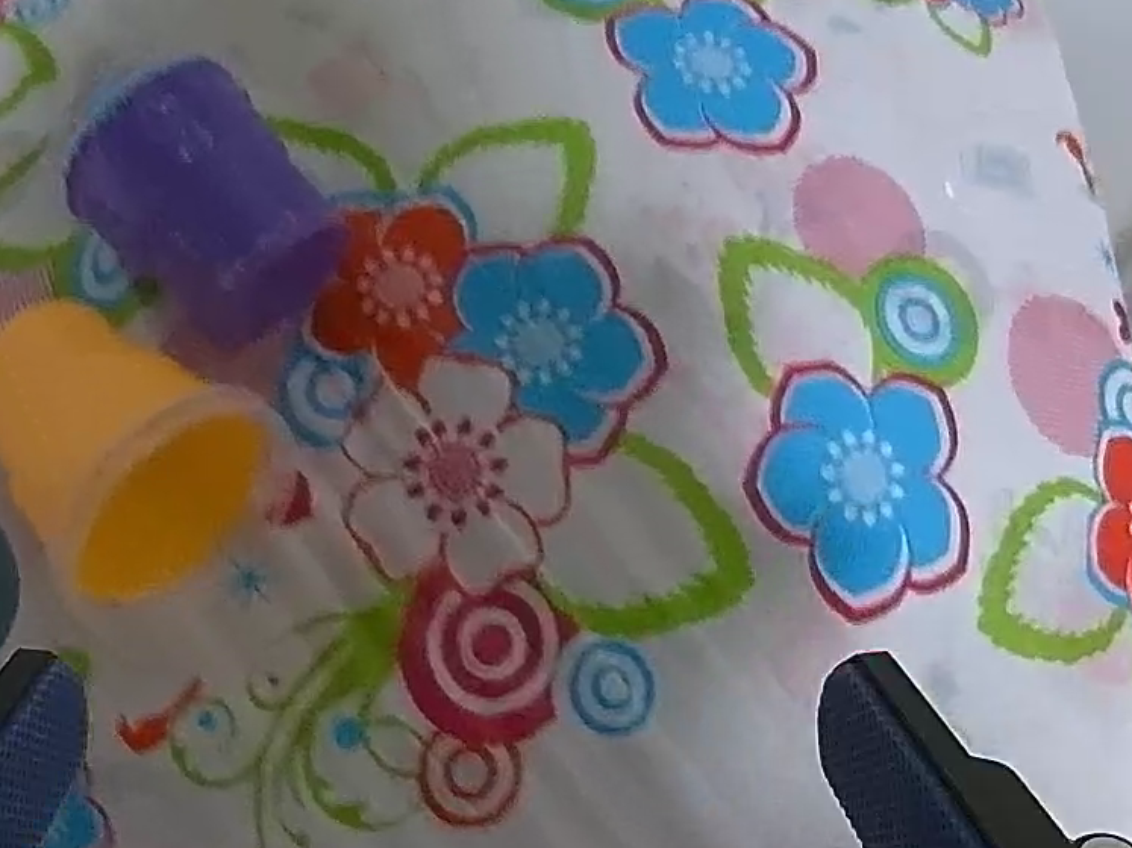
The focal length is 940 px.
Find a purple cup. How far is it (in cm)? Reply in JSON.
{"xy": [184, 174], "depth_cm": 25.9}
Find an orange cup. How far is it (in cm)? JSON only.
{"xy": [91, 427], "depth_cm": 21.7}
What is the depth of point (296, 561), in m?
0.274
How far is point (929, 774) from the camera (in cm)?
8.4
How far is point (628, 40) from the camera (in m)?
0.351
